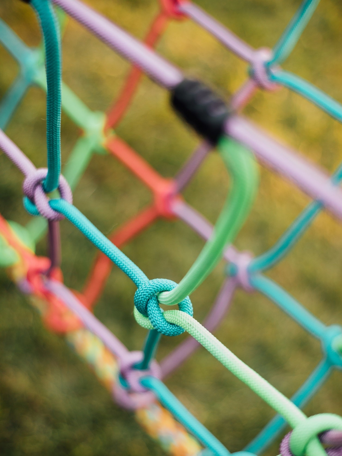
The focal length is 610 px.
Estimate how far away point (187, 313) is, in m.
0.39
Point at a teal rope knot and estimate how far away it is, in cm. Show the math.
Pixel: (154, 307)
Edges: (143, 283), (181, 334)
Span in the image = √((181 − 143)² + (334 − 283)²) = 64 px
Actual span ≈ 4.0 cm
Distance from the camera = focal length × actual span ÷ span in the image = 610 × 4.0 ÷ 64 = 38.1 cm
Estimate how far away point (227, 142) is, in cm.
30.4
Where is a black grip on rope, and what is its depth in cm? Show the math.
Pixel: (200, 108)
Edges: (178, 84), (222, 133)
Span in the image = √((222 − 178)² + (133 − 84)²) = 66 px
Actual span ≈ 3.3 cm
Distance from the camera = focal length × actual span ÷ span in the image = 610 × 3.3 ÷ 66 = 30.5 cm
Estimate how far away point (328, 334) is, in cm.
57.5
